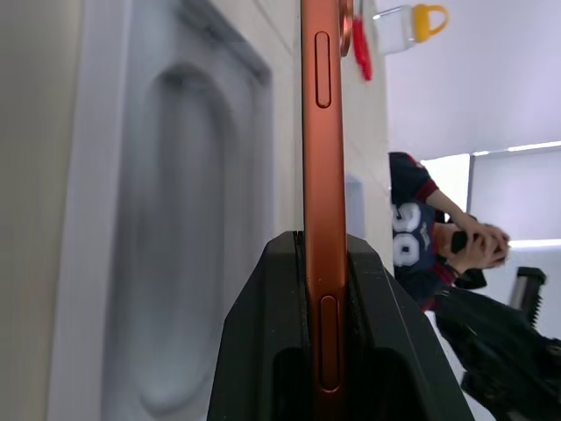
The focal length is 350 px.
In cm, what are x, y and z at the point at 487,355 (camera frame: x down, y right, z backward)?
(6.1, 8.7, -14.4)

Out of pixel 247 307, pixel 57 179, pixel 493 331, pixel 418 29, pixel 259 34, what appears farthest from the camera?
pixel 418 29

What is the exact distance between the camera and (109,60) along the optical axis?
0.113 m

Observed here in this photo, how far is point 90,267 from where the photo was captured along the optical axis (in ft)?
0.334

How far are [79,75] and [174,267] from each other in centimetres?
7.3

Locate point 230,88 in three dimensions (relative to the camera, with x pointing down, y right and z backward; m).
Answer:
(-0.065, -0.027, -0.181)

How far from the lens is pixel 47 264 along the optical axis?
0.093m

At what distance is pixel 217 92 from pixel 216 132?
0.021m

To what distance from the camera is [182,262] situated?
13.9 cm

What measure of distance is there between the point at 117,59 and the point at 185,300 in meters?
0.091

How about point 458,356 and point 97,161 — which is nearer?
point 97,161

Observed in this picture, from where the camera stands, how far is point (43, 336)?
0.090 metres

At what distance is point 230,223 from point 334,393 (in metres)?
0.116

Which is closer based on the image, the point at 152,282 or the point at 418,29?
the point at 152,282

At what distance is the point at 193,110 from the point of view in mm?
154

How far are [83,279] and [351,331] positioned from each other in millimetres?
79

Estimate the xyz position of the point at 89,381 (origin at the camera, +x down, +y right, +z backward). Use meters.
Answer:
(0.049, -0.055, -0.098)

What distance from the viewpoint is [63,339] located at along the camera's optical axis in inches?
3.71

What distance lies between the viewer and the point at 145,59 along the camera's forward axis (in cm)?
12.7

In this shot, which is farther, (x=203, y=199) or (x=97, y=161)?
(x=203, y=199)

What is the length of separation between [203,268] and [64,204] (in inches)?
2.58

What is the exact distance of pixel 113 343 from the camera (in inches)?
4.14

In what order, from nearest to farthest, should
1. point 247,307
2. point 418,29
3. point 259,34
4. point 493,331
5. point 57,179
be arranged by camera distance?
1. point 247,307
2. point 57,179
3. point 493,331
4. point 259,34
5. point 418,29
